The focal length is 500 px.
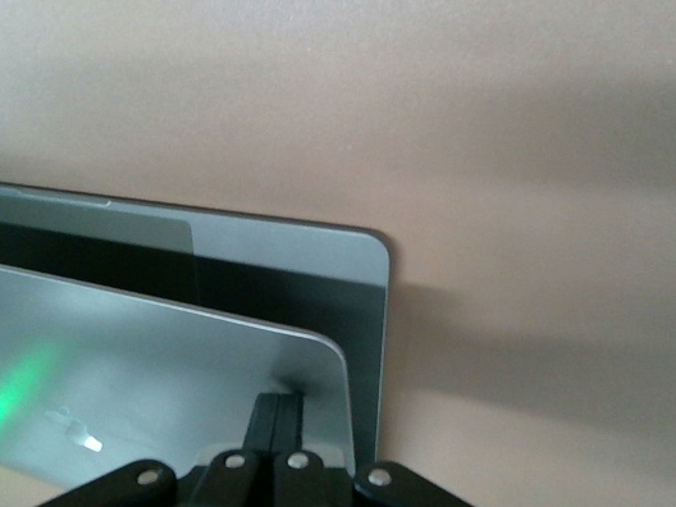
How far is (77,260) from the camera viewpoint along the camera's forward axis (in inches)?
9.28

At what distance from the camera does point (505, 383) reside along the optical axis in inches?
7.93

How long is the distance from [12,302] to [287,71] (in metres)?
0.137

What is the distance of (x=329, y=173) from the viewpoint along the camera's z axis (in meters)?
0.187

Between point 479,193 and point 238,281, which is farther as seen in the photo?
point 238,281

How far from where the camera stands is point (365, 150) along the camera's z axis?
0.180m

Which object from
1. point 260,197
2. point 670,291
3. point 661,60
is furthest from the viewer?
point 260,197

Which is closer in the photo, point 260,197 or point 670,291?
point 670,291

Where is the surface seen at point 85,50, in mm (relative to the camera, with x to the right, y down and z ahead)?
(-104, -83, 196)

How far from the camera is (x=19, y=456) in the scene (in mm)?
265

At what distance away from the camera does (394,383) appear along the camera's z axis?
0.217 meters

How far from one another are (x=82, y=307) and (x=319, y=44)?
125 mm

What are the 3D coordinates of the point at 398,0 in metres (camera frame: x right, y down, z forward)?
(0.019, -0.081, 0.157)

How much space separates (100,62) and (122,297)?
0.102m

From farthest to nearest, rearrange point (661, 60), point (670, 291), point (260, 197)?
point (260, 197) > point (670, 291) > point (661, 60)

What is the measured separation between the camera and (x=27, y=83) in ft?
0.692

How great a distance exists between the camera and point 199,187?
206 millimetres

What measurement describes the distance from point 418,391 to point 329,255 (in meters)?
0.073

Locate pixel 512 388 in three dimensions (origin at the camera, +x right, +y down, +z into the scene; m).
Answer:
(0.069, 0.054, 0.201)

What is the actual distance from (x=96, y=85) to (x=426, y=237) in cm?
15.0

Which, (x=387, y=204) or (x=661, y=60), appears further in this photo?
(x=387, y=204)

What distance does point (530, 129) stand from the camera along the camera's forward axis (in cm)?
16.1

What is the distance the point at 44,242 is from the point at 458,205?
0.199m
